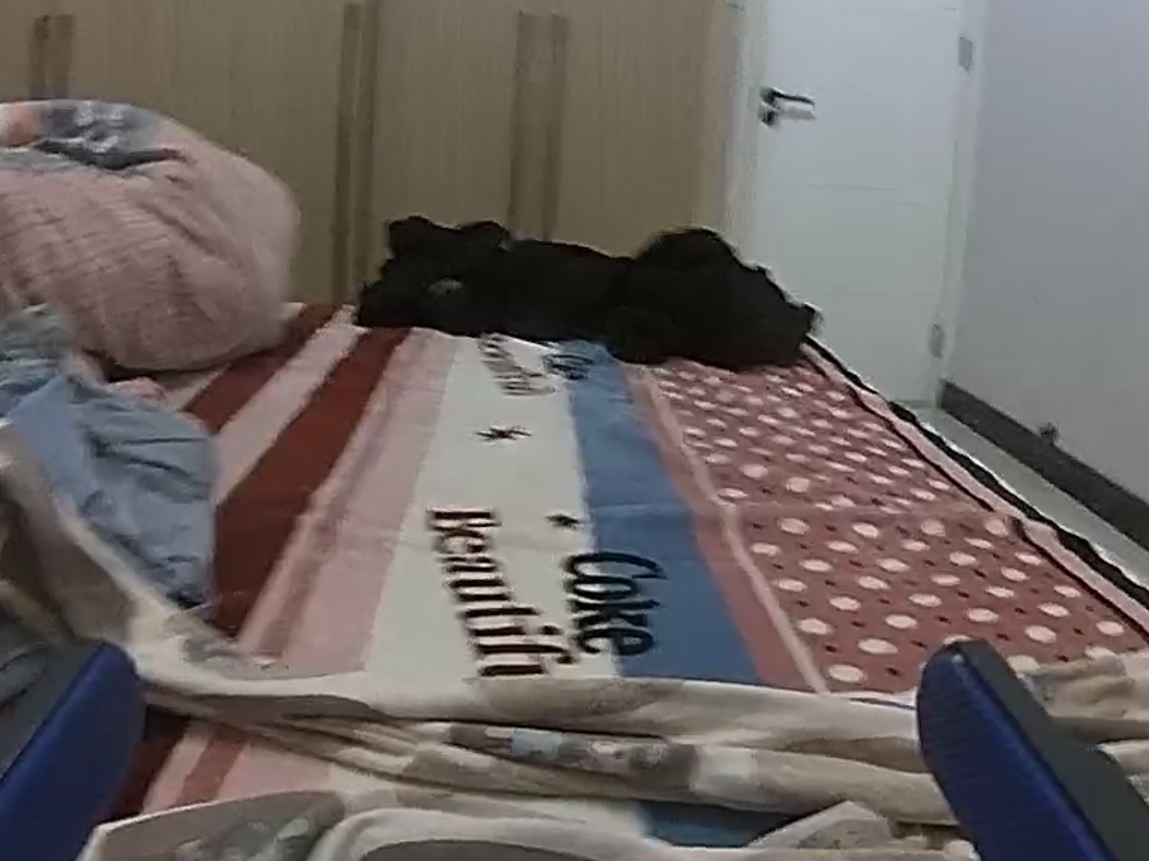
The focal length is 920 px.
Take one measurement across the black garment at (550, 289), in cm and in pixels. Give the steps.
True span ≈ 64.1 cm
Endpoints: (373, 280), (794, 303)
Span in the image = √((794 - 373)² + (303 - 280)²) = 422 px
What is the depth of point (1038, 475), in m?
2.389
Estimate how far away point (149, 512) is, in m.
0.580
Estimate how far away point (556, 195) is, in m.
2.254
